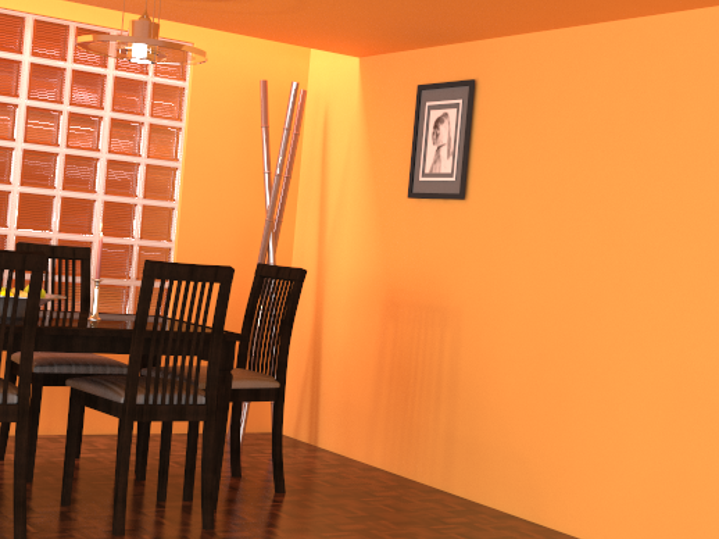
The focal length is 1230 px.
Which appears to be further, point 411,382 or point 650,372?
point 411,382

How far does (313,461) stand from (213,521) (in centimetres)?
133

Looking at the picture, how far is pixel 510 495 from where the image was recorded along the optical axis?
171 inches

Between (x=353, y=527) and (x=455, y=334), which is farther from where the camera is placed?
(x=455, y=334)

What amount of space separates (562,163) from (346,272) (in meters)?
1.39

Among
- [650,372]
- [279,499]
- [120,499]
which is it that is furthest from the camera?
[279,499]

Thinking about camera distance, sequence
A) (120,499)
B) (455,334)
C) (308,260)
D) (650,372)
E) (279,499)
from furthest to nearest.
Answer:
1. (308,260)
2. (455,334)
3. (279,499)
4. (650,372)
5. (120,499)

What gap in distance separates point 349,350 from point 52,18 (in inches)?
72.7

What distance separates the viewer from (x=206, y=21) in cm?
481

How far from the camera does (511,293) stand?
441cm

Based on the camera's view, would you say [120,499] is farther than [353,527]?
No

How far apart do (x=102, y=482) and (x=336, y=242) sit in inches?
64.1

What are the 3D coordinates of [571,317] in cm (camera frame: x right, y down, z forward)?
(72, 16, 415)

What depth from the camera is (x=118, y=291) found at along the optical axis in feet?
17.4

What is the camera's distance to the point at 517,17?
416 cm

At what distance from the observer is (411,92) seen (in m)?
5.01

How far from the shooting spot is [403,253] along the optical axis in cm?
499

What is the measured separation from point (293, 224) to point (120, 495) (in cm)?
234

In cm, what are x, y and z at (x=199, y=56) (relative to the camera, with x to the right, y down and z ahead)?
(-53, -70, 406)

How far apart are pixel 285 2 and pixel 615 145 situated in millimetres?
1238

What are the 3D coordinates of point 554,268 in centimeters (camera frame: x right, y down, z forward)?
(67, 0, 424)

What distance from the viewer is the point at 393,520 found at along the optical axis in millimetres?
4083

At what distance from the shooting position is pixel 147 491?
421cm
